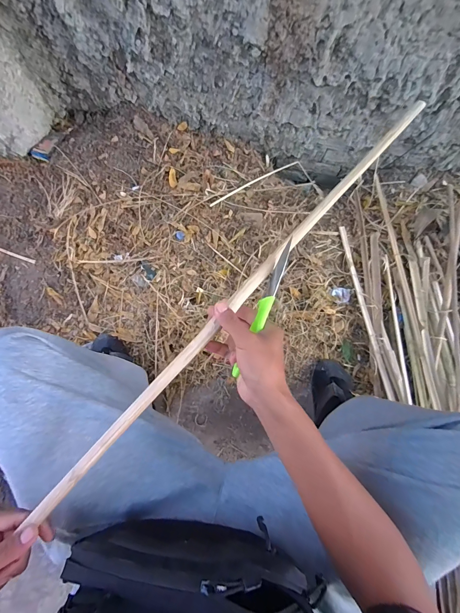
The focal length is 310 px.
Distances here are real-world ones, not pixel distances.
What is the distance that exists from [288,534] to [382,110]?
923 millimetres

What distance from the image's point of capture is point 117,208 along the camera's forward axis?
0.87 m

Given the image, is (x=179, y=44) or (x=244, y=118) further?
(x=244, y=118)

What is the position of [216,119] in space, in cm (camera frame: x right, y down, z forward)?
(-4.0, -53.5, 87.1)

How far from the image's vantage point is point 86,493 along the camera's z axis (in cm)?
39.7

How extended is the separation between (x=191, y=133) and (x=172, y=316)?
1.792 ft

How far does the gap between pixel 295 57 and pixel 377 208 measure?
1.477 ft

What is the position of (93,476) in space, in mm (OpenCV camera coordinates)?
(-181, 227, 405)

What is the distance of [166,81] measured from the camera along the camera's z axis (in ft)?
2.59

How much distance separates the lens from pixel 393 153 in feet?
2.87

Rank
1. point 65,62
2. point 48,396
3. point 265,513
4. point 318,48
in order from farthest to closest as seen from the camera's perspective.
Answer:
point 65,62
point 318,48
point 265,513
point 48,396

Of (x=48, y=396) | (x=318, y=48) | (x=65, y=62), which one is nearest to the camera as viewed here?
(x=48, y=396)

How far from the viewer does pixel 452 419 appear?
389 millimetres

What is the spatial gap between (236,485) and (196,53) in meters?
0.91

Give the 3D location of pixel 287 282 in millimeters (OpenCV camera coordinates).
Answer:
(160, -66, 851)

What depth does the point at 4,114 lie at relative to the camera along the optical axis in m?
0.76

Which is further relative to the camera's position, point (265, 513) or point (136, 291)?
point (136, 291)

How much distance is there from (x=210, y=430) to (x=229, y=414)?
0.06 meters

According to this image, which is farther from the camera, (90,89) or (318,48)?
(90,89)

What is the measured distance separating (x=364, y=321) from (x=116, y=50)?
919mm

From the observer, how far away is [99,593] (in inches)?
10.96

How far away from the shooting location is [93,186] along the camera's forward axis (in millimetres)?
861

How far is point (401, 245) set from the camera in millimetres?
866
